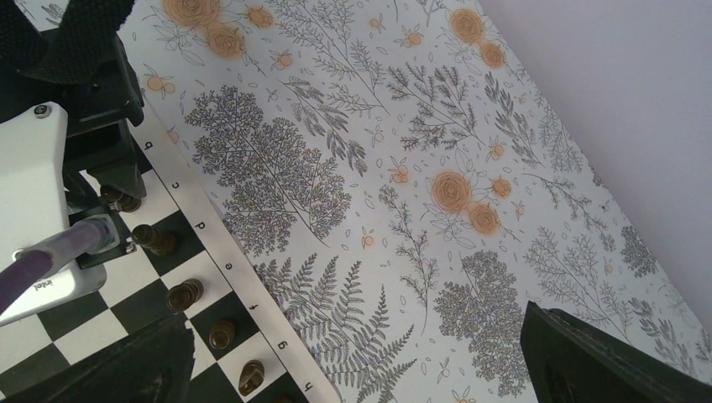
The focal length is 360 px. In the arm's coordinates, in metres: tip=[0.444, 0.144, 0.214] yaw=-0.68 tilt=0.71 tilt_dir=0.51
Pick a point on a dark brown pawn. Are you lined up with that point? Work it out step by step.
Dark brown pawn: pixel (186, 293)
Going straight down, the gripper lands at: (290, 299)
Error right in the image ≈ -0.068 m
Error up in the image ≈ 0.007 m
Image right, in the arm's axes = (cos(yaw), sin(yaw)) = (cos(-0.68), sin(-0.68)) = (0.778, -0.629)
Image up, in the arm's axes = (-sin(yaw), cos(yaw)) = (0.629, 0.778)
Move = error right × image right + error up × image up = -0.068 × (0.778, -0.629) + 0.007 × (0.629, 0.778) = (-0.049, 0.048) m
Target = tip + move = (0.444, 0.144) + (-0.049, 0.048) = (0.395, 0.192) m
Length of the move = √((-0.049)² + 0.048²) = 0.069 m
Lined up (within 0.02 m)? 0.069 ≥ 0.02, so no
